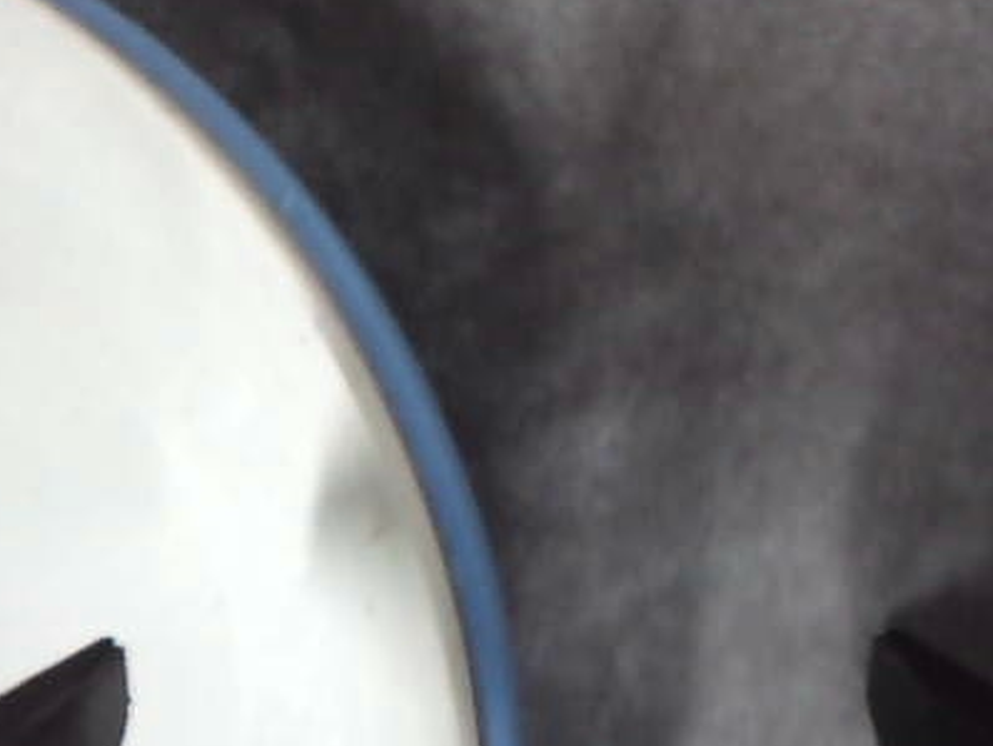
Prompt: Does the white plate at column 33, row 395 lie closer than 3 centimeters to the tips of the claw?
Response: no

